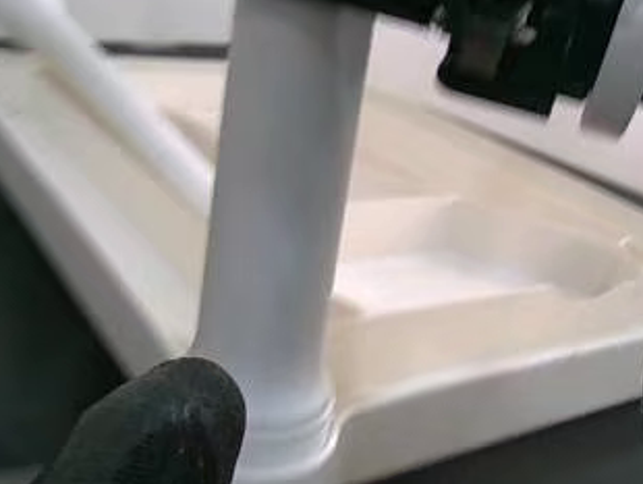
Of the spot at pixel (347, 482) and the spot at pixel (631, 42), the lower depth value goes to the spot at pixel (631, 42).
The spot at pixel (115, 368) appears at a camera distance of 35.3 centimeters.
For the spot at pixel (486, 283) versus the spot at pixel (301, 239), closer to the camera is the spot at pixel (301, 239).
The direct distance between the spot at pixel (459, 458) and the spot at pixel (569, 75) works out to 18.9 centimeters.
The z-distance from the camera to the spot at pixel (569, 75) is 18.7 centimeters.
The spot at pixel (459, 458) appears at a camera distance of 33.1 centimeters.
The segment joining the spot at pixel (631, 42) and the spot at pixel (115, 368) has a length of 25.0 centimeters.
